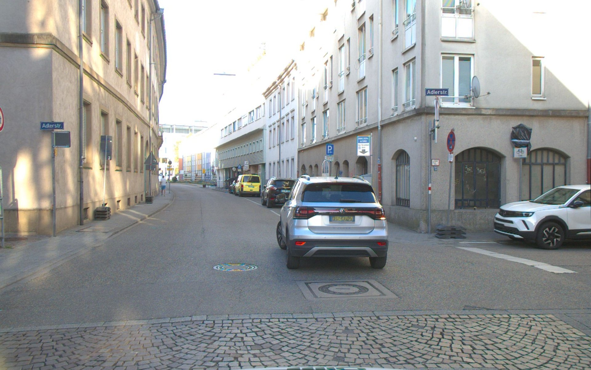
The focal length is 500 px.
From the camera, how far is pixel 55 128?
1340 cm

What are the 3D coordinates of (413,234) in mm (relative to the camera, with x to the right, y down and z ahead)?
(3326, 1468, 14663)

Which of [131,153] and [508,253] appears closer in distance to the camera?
[508,253]

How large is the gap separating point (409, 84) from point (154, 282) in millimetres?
11799

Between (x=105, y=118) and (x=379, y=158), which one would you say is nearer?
(x=379, y=158)

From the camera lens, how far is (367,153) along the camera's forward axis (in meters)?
19.3

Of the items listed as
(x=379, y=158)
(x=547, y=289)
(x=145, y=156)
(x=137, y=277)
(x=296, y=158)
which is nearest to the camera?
(x=547, y=289)

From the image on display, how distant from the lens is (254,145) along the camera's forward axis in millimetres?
56729

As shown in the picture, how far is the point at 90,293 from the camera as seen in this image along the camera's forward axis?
695 cm

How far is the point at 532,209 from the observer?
41.2ft

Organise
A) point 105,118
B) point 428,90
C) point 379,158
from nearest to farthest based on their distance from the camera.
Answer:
point 428,90 < point 379,158 < point 105,118

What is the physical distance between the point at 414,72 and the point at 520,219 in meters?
5.93

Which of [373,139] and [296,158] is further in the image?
[296,158]

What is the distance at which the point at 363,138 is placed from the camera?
19.3 metres

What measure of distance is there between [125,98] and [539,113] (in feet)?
60.5

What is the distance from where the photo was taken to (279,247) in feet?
37.1

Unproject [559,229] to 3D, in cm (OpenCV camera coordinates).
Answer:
(650, 113, 1248)

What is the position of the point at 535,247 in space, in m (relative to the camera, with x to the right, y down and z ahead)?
(6.07, 1.60, 12.84)

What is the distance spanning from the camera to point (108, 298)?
21.8 ft

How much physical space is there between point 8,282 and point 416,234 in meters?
10.6

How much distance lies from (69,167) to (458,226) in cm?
1171

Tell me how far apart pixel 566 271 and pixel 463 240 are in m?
5.07

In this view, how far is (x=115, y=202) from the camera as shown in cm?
2183
